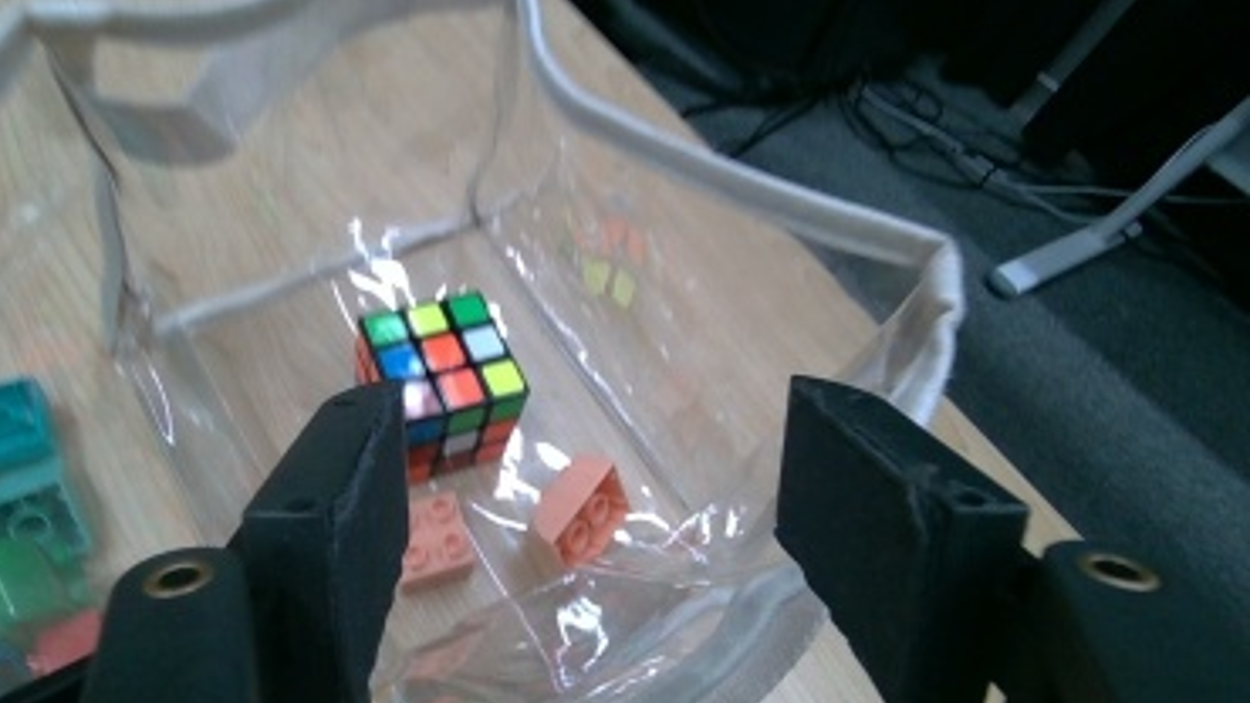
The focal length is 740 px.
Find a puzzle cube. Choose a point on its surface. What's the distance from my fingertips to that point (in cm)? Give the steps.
Where the fingertips would meet: pixel (591, 421), depth ≈ 11.2 cm
Puzzle cube: pixel (430, 346), depth ≈ 30.0 cm
Forward = object depth − fingertip depth = 30.0 − 11.2 = 18.8 cm
Right of the fingertips ≈ -5.0 cm
Down from the fingertips ≈ -2.0 cm
Total distance = √(forward² + right² + down²) = √(18.8² + (-5.0)² + (-2.0)²) = 19.6 cm
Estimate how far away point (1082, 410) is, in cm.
134.3
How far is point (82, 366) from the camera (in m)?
0.33
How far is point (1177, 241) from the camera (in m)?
1.64
